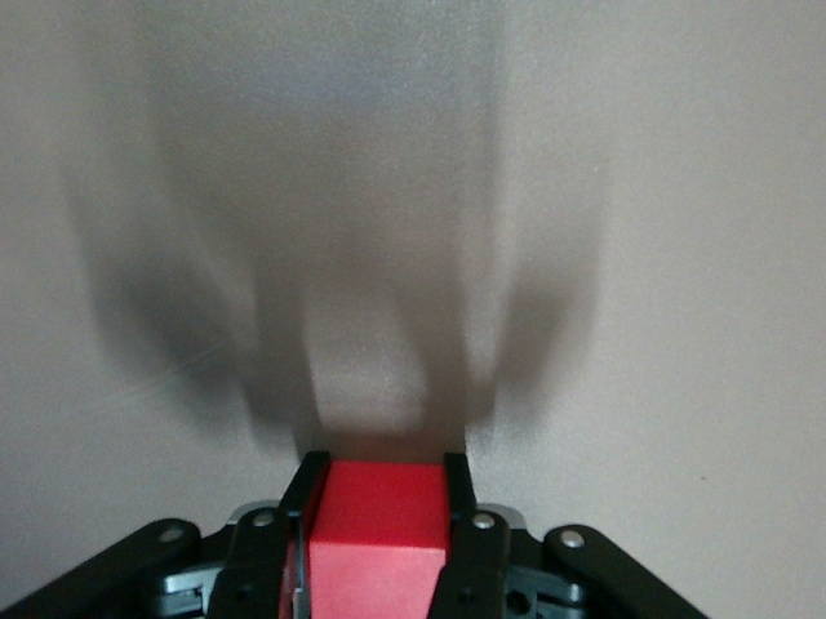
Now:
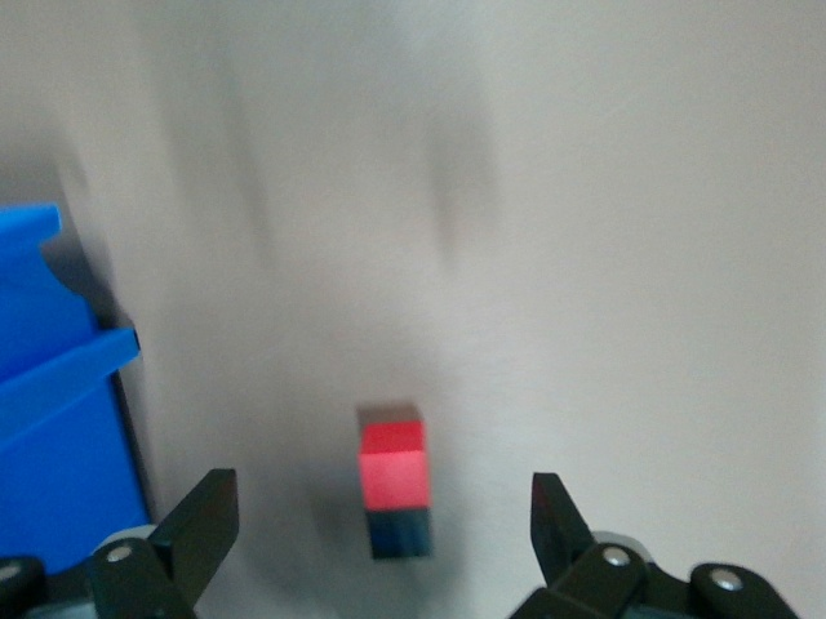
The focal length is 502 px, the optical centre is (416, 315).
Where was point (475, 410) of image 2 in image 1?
hidden
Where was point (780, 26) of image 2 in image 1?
out of view
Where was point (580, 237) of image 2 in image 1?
[734, 260]
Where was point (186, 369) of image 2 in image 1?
out of view
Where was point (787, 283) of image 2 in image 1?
out of view
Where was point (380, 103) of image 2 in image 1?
out of view
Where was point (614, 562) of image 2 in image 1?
on the gripper
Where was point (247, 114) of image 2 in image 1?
out of view
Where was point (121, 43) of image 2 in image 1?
out of view
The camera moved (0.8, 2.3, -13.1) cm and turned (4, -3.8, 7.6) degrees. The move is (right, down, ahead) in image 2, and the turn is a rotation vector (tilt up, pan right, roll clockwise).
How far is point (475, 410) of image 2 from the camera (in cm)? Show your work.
Same point in image 1: hidden, so can't triangulate
Estimated depth ≈ 28.6 cm
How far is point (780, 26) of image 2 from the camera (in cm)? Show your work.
Same point in image 1: out of view, so can't triangulate
Estimated depth ≈ 22.9 cm
